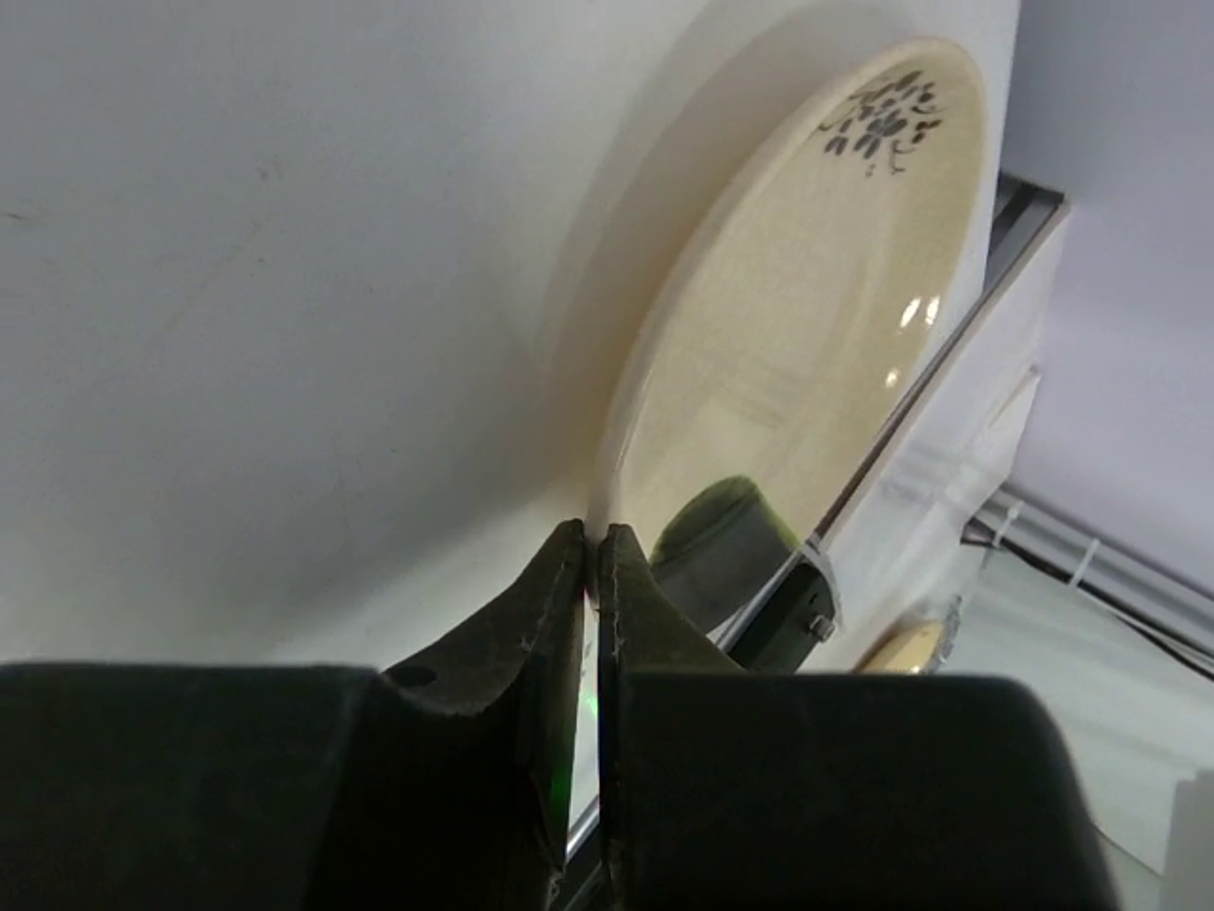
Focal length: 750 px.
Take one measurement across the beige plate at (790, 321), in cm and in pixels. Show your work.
Physical size ≈ 11.7 cm
Opposite edges: (703, 490), (941, 40)
Size in pixels = √((941 - 703)² + (490 - 40)²) = 509 px
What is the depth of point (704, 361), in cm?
17.2
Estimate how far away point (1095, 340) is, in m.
0.376
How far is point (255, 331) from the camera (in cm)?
9.4
